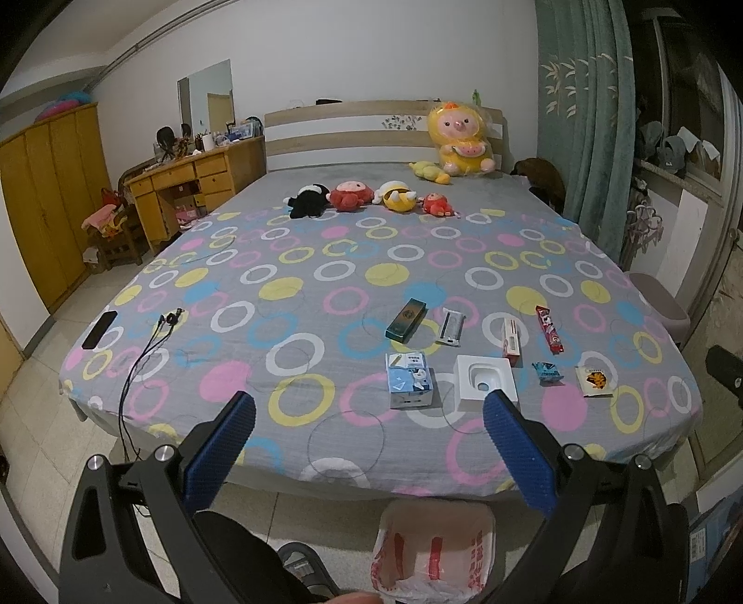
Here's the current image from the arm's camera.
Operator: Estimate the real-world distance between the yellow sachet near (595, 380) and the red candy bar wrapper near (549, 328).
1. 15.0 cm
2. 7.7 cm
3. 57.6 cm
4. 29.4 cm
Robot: 1.
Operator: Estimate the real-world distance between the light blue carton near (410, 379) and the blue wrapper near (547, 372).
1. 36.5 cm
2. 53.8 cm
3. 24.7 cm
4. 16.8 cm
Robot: 3.
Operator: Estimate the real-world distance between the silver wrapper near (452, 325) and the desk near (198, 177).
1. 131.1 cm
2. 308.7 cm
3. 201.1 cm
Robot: 3.
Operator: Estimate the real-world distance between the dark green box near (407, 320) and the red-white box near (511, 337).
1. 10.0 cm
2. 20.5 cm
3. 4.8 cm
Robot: 2.
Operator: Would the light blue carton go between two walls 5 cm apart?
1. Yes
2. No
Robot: 2.
